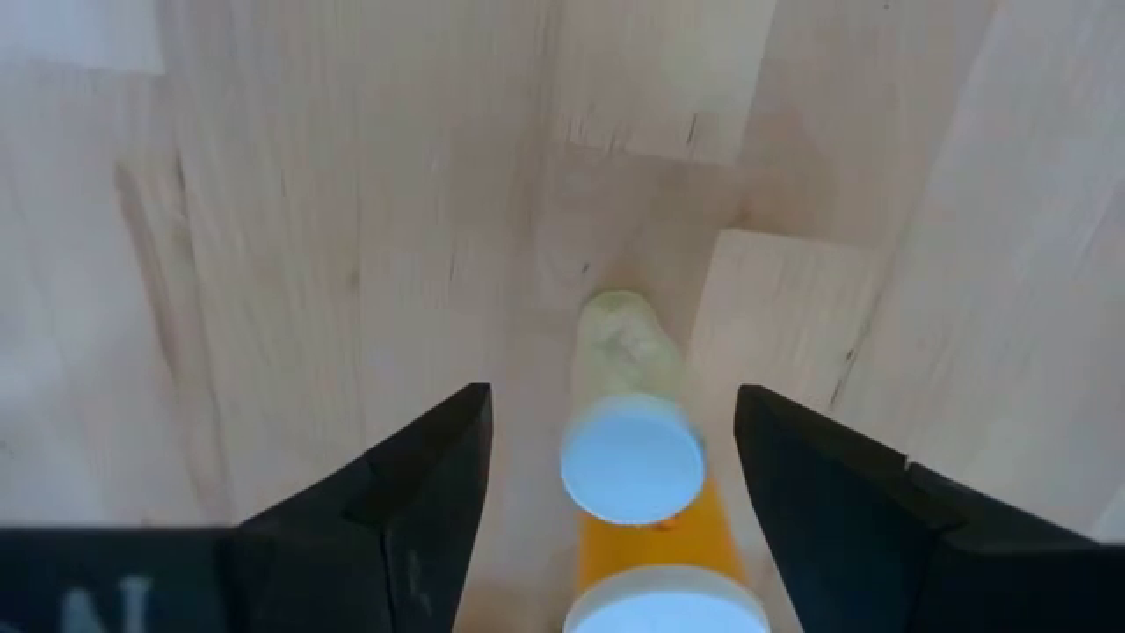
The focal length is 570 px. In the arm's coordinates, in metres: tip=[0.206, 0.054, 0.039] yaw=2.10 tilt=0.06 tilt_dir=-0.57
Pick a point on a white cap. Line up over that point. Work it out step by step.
White cap: at (635, 459)
Where the gripper would land: (616, 405)
Error right in the picture ≈ 0.004 m
Error up in the picture ≈ -0.006 m
Picture right, in the arm's axes = (cos(yaw), sin(yaw)) = (cos(2.10), sin(2.10)) = (-0.505, 0.863)
Picture up, in the arm's axes = (-sin(yaw), cos(yaw)) = (-0.863, -0.505)
Move = error right × picture right + error up × picture up = 0.004 × (-0.505, 0.863) + (-0.006) × (-0.863, -0.505) = (0.003, 0.006) m
New position = tip + move = (0.206, 0.054) + (0.003, 0.006) = (0.209, 0.060) m
Distance to move = √(0.003² + 0.006²) = 0.007 m
Already lined up (within 0.02 m)? 0.007 < 0.02, so yes
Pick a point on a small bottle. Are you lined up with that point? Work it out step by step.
Small bottle: at (661, 574)
Where the gripper would land: (616, 405)
Error right in the picture ≈ 0.010 m
Error up in the picture ≈ -0.034 m
Picture right, in the arm's axes = (cos(yaw), sin(yaw)) = (cos(2.10), sin(2.10)) = (-0.505, 0.863)
Picture up, in the arm's axes = (-sin(yaw), cos(yaw)) = (-0.863, -0.505)
Move = error right × picture right + error up × picture up = 0.010 × (-0.505, 0.863) + (-0.034) × (-0.863, -0.505) = (0.024, 0.026) m
New position = tip + move = (0.206, 0.054) + (0.024, 0.026) = (0.230, 0.080) m
Distance to move = √(0.024² + 0.026²) = 0.035 m
Lined up (within 0.02 m)? 0.035 ≥ 0.02, so no
